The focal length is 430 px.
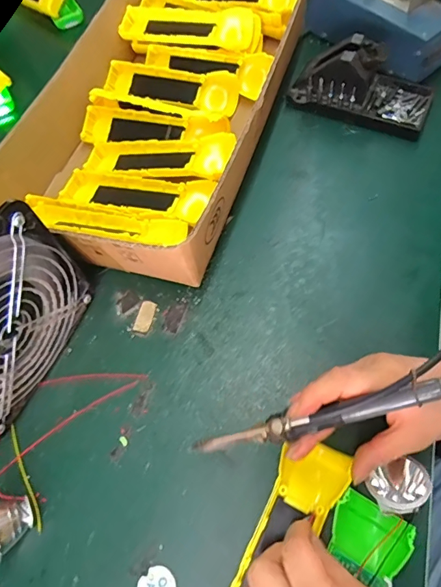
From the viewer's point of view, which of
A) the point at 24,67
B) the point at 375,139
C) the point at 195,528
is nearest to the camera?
the point at 195,528

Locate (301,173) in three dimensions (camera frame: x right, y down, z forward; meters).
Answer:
(0.089, -0.132, 0.457)

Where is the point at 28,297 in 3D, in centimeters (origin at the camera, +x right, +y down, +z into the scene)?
(-14.1, 0.2, 33.1)

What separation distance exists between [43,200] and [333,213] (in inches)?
11.60

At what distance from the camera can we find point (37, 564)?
1.096 ft

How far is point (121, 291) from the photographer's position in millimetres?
422

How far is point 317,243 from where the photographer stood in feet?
1.379

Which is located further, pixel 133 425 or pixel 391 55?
pixel 391 55

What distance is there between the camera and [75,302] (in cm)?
39.1

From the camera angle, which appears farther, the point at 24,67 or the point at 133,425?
the point at 24,67

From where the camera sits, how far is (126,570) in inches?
12.84

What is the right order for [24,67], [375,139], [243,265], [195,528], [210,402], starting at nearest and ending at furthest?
[195,528]
[210,402]
[243,265]
[375,139]
[24,67]

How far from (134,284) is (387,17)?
407 millimetres

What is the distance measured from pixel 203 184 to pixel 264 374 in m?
0.191

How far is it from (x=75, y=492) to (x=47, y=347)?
0.379 feet

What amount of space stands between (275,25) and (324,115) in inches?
5.23

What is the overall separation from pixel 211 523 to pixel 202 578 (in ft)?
0.112

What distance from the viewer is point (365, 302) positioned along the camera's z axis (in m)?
0.389

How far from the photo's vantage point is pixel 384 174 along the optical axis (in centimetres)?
44.7

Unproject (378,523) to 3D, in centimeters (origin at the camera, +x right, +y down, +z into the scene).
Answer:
(11.4, 16.5, 31.1)

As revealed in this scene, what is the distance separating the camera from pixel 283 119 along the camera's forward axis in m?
0.489

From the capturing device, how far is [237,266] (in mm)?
417

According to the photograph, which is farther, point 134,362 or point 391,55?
point 391,55
